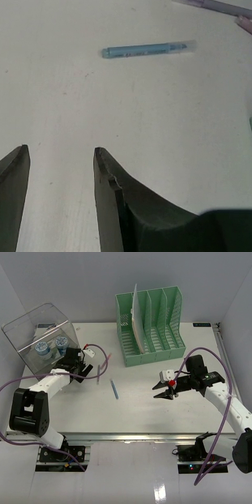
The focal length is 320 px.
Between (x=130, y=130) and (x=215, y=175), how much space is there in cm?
10.6

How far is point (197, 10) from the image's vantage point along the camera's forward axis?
0.427m

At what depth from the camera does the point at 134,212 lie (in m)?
0.077

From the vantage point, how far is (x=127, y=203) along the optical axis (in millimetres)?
85

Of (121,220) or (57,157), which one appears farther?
(57,157)

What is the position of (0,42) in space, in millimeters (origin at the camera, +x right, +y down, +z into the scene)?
(-134, -90, 323)

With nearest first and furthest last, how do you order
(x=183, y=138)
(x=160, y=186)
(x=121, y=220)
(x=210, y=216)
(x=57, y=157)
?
1. (x=210, y=216)
2. (x=121, y=220)
3. (x=57, y=157)
4. (x=160, y=186)
5. (x=183, y=138)

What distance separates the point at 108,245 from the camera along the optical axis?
9.7 cm

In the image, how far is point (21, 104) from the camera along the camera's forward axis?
0.313 m

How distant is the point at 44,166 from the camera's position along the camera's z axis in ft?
1.003

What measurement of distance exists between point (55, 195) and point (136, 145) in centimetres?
10.1

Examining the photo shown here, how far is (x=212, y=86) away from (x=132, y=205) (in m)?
0.339

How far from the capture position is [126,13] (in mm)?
387

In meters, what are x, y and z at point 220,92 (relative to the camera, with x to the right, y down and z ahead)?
(0.111, -0.040, 0.402)

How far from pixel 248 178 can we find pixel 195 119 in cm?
8.8

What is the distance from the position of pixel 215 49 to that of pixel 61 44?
196mm

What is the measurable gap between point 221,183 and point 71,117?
0.180m

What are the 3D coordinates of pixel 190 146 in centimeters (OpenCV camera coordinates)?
(7.0, 2.2, 36.8)

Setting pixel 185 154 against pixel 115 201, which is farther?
pixel 185 154

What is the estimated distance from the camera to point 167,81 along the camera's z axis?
0.381 m

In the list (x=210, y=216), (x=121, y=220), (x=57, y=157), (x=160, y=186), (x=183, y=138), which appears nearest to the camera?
(x=210, y=216)

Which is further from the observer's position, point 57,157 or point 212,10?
point 212,10

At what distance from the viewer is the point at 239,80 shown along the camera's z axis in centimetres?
41.7
